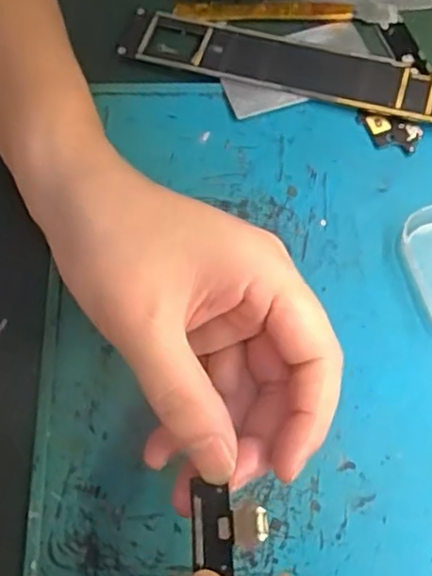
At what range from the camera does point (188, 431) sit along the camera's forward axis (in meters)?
0.21

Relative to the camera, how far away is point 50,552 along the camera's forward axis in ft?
0.83

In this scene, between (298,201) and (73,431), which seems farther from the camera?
(298,201)

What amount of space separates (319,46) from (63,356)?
0.21m

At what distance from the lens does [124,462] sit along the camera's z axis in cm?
26.5

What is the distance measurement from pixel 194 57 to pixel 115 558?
24.6 cm

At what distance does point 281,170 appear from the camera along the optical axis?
0.32m

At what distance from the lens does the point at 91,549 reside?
9.96 inches

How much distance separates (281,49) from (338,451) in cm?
20.9

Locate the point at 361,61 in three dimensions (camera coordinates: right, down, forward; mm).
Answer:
(75, -116, 336)

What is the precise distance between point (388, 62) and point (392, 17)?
0.112ft

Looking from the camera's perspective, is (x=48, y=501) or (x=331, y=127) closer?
(x=48, y=501)

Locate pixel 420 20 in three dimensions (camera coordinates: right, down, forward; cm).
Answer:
(11.0, -14.4, 35.4)

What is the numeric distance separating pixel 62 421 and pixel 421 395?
155 mm

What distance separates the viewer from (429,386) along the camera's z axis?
27.5 cm

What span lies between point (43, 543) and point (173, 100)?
0.723 feet

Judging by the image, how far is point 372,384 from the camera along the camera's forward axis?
0.28 metres

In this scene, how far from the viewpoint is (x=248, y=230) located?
22.6 cm

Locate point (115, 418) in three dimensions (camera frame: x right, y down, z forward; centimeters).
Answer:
(-4.3, 5.7, 27.3)

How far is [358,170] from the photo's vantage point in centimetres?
31.6

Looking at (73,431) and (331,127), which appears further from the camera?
(331,127)
